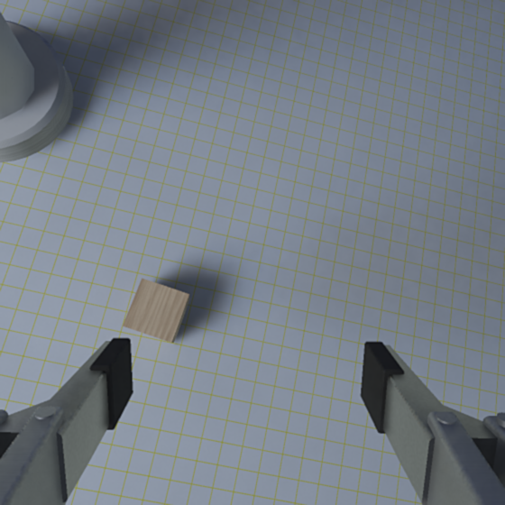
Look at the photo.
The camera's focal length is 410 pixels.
**What's the along-axis gap between the gripper tips and the block @ 157,310?**
73 millimetres

**Sideways distance, fingertips to the block @ 157,310?**
Left 50 millimetres

**I need to line up with the point at 50,335. How far sideways?**
Left 116 millimetres

**Guess how far the point at 128,24 is from the lens.**
288 millimetres

